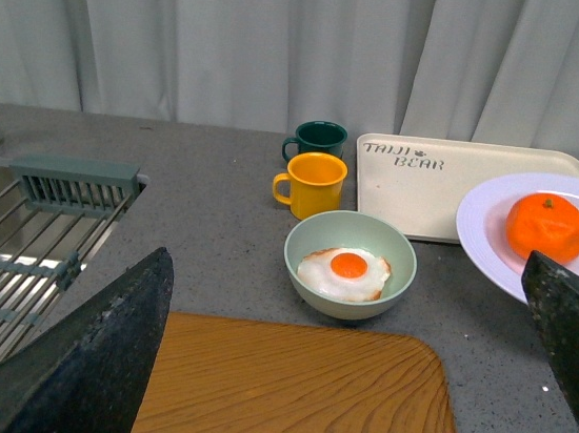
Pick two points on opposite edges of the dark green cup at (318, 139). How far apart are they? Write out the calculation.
Physical size ≈ 9.4 cm
Edge pixels: (283, 142), (347, 138)
Size in the image = √((347 − 283)² + (142 − 138)²) = 64 px
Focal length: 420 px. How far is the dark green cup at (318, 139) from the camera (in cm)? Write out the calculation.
Distance = focal length × physical size / size in the image = 420 × 9.4 / 64 = 61.7 cm
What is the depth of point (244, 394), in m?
0.342
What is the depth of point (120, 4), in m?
0.665
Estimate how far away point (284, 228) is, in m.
0.542
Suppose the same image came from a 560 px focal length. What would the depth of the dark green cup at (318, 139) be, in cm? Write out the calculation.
Distance = focal length × physical size / size in the image = 560 × 9.4 / 64 = 82.2 cm
